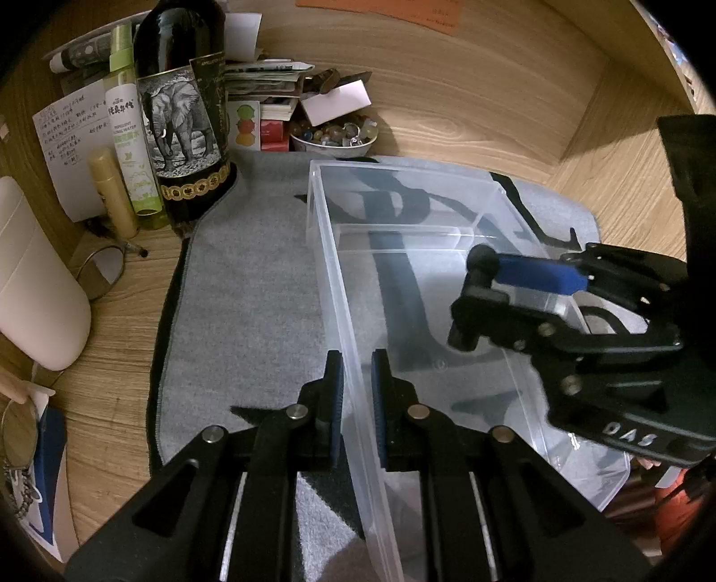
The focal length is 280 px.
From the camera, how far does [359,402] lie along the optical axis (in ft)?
0.32

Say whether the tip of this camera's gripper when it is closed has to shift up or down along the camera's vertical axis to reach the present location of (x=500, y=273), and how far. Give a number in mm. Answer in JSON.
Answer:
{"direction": "up", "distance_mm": 44}

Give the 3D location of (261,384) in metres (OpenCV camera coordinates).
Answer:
(-0.060, 0.059, 0.157)

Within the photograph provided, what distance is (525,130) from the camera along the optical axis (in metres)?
0.36

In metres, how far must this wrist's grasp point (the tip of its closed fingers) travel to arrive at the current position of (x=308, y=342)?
0.06

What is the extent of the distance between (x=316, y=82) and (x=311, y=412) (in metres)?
0.30

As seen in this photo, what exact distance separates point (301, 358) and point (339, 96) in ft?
0.86

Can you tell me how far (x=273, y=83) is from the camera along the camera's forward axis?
0.615 ft

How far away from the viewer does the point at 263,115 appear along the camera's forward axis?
21.7cm

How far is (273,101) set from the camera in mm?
212

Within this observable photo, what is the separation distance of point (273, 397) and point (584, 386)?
0.16 meters

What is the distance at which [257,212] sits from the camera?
0.775 ft

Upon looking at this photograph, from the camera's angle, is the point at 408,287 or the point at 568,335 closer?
the point at 568,335

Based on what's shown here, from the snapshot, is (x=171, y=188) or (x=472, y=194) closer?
(x=171, y=188)

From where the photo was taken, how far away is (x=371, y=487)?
0.09 meters

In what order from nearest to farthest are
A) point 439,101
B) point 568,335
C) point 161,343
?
point 568,335
point 161,343
point 439,101

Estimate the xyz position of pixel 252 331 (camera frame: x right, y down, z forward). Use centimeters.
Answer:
(-7.2, 2.8, 17.7)

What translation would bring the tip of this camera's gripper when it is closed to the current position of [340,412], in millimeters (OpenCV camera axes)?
(-6, 6, -45)

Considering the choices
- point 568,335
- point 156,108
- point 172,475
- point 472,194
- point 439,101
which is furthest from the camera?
point 439,101

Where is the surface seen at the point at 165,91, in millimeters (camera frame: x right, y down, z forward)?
(-124, -128, 108)

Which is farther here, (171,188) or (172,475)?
(171,188)

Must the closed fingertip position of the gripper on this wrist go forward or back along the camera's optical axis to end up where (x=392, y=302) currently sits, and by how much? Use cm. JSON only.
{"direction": "forward", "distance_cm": 7.6}

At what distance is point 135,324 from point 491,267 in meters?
0.26

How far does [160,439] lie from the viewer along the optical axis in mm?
121

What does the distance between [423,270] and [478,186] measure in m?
0.09

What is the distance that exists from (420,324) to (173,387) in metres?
0.18

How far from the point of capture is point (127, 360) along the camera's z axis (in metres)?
0.15
